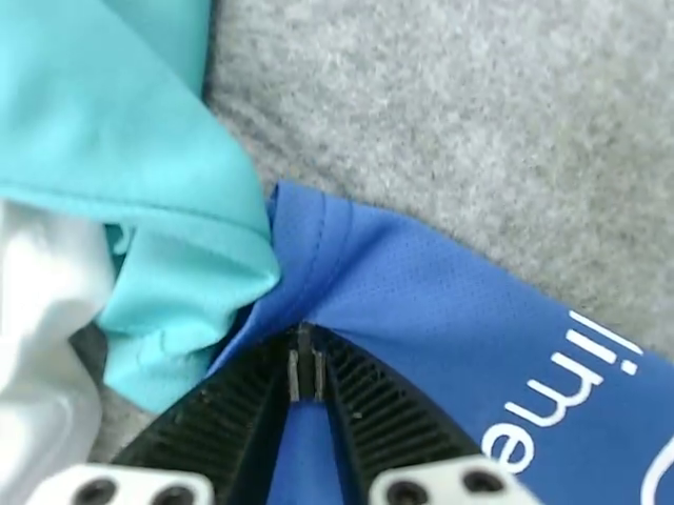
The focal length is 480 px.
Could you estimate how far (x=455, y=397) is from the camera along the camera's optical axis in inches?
4.64

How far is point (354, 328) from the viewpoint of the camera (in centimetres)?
11.8

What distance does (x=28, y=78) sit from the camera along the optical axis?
72mm

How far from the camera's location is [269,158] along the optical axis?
0.391 ft

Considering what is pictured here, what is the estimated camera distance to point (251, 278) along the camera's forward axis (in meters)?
0.097

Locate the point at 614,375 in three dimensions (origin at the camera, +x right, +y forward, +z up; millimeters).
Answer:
(68, 114, -30)

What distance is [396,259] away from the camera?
0.115 meters

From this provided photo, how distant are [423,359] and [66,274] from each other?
0.081 metres

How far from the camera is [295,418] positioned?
12.0 centimetres

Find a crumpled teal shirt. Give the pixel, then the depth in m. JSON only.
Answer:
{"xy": [115, 178], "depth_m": 0.078}

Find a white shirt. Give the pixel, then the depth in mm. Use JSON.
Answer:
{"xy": [37, 315], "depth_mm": 90}

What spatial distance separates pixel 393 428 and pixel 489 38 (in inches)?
3.60

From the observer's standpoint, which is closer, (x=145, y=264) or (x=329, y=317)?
(x=145, y=264)

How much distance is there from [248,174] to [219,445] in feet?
0.161

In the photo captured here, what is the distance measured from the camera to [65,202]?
0.246 ft

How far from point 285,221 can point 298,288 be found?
1.6 cm

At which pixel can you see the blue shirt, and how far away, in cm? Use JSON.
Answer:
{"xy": [443, 315], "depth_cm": 11.5}

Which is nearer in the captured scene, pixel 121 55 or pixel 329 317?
pixel 121 55

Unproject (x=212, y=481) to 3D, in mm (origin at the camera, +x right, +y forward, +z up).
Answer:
(-18, 76, -37)
